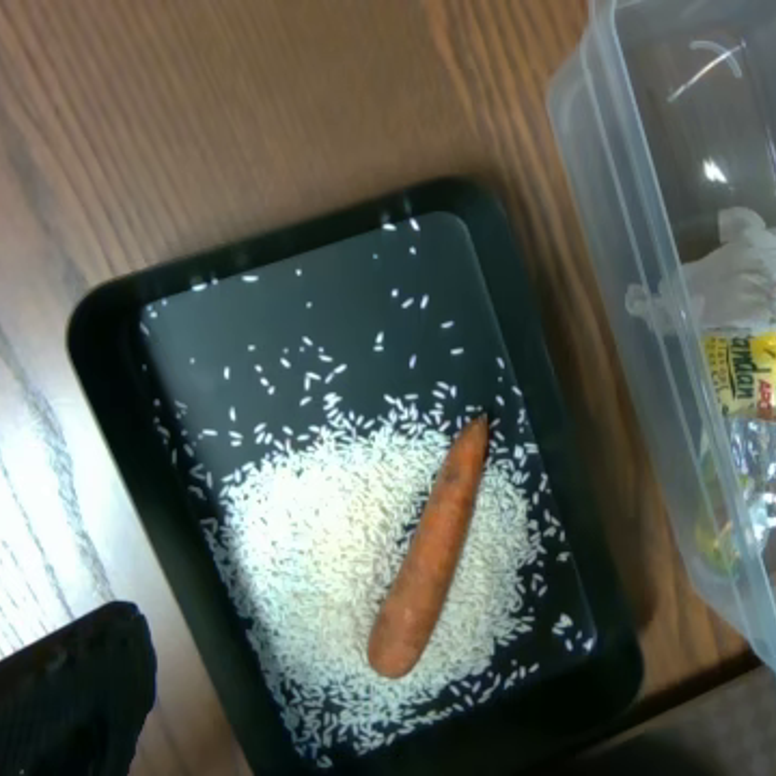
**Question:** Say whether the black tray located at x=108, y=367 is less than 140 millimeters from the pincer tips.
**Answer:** No

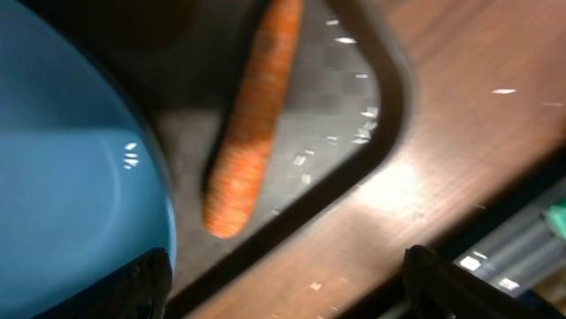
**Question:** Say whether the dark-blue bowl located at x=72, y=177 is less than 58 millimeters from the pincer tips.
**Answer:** No

